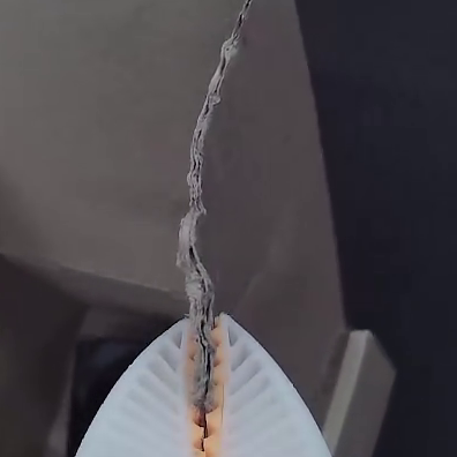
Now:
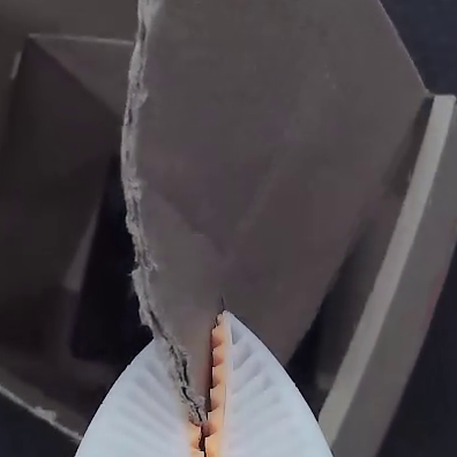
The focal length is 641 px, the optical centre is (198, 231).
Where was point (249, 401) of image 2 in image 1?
moved
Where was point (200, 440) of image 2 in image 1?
moved
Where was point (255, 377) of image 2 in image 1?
moved
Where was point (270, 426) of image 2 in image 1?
moved
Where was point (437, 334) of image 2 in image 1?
out of view
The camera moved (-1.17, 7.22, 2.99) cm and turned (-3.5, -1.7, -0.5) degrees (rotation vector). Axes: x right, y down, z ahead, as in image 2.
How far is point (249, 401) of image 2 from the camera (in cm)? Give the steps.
In image 1: it moved, so can't triangulate
Estimated depth ≈ 11.8 cm
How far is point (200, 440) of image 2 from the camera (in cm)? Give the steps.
In image 1: it moved, so can't triangulate
Estimated depth ≈ 11.6 cm
